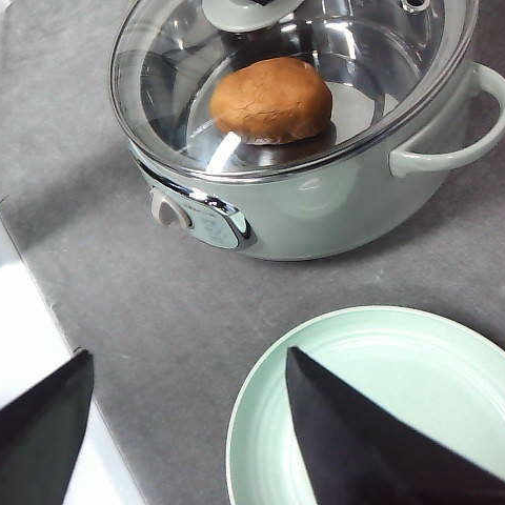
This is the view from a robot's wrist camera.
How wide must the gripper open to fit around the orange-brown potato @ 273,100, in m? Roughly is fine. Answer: 0.06 meters, roughly.
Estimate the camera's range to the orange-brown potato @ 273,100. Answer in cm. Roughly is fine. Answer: Around 34 centimeters.
